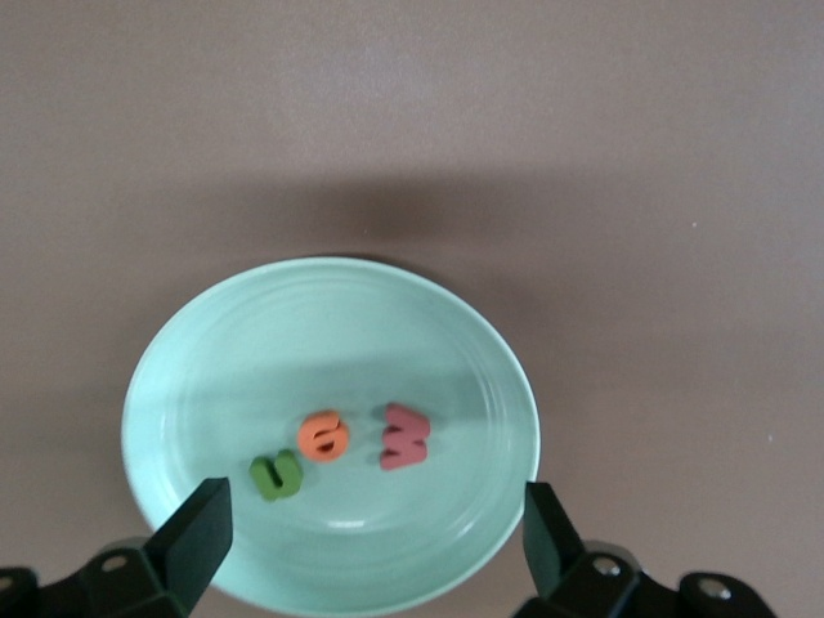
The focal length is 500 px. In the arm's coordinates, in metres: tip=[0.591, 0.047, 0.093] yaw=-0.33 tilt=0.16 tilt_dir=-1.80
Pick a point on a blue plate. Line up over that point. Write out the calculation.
Blue plate: at (290, 340)
Going straight down, the gripper lands at: (388, 379)
Offset right in the image ≈ -0.047 m
Offset up in the image ≈ 0.022 m
Image right, in the arm's axes = (cos(yaw), sin(yaw)) = (cos(-0.33), sin(-0.33)) = (0.946, -0.324)
Image up, in the arm's axes = (-sin(yaw), cos(yaw)) = (0.324, 0.946)
Move = offset right · image right + offset up · image up = -0.047 · (0.946, -0.324) + 0.022 · (0.324, 0.946) = (-0.037, 0.036) m
Target = tip + move = (0.591, 0.047) + (-0.037, 0.036) = (0.554, 0.083) m
Distance to move = √((-0.037)² + 0.036²) = 0.052 m
Lined up before moving (within 0.02 m)? 0.052 ≥ 0.02, so no
